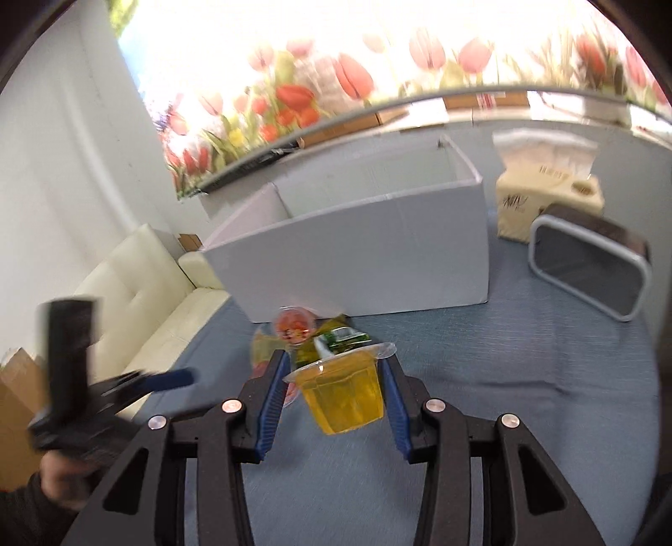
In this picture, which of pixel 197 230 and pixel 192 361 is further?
pixel 197 230

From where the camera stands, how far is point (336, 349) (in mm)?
210

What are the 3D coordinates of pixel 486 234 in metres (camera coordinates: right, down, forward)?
(0.119, -0.042, 0.169)

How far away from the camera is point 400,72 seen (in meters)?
0.31

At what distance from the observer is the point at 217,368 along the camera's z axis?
284mm

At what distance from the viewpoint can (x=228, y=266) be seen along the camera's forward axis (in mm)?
265

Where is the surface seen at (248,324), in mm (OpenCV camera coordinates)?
(-110, 46, 331)

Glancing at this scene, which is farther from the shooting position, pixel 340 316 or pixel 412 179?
pixel 412 179

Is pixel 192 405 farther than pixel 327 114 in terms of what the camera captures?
No

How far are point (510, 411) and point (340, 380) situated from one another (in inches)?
5.26

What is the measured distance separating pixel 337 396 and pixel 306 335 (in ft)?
0.50

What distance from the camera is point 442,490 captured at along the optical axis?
0.04m

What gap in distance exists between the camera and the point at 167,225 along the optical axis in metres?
1.20

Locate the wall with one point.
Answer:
(63, 167)

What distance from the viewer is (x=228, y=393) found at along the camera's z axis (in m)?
0.25

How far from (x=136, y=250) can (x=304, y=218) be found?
4.001 ft

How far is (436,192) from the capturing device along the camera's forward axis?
0.16m

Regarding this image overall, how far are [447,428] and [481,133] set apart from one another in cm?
45.6
